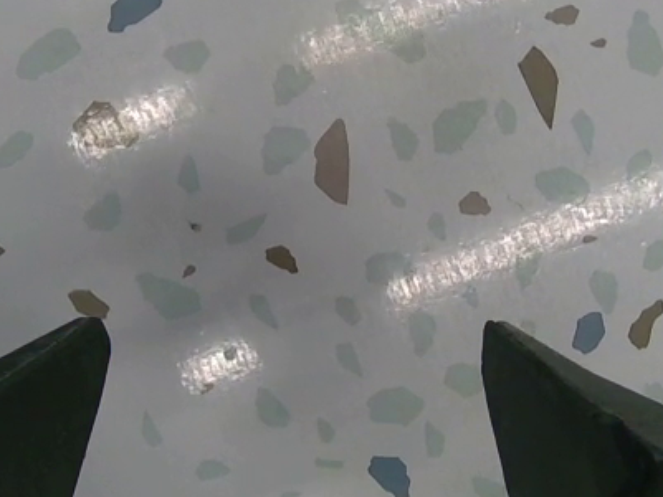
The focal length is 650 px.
What's the spatial distance between the spot at <372, 349> and the spot at <227, 278>? [meters] ~0.057 metres
How far does the camera sit from the spot at <227, 278>? [meters] ~0.217 metres
Is it more than 0.1 metres from the camera to the spot at <372, 349>? Write 1 for yes and 0 for no. 1
What's the depth to the spot at <119, 304>? [meters] ~0.215 metres
Depth estimate for the spot at <306, 152>, please. [meters] ~0.211 metres
What's the as-the-crow-flies distance from the spot at <119, 304> to the spot at <306, 152>? [meters] ~0.080 metres
The spot at <333, 279>: more than 0.097 metres from the lens or not? Write 1 for yes and 0 for no. 1
Using depth, how far is the spot at <333, 279> from the spot at <660, 169>? [meters] ~0.121 metres
